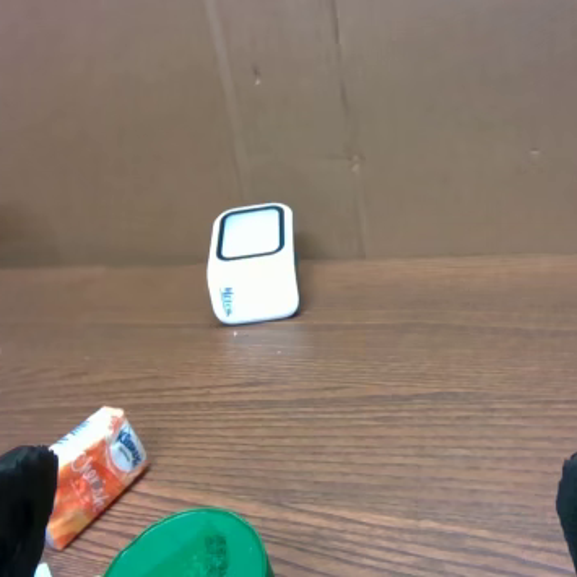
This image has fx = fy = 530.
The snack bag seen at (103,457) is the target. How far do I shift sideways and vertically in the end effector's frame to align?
13.3 cm to the left, 17.1 cm down
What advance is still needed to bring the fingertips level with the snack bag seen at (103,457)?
18.7 cm
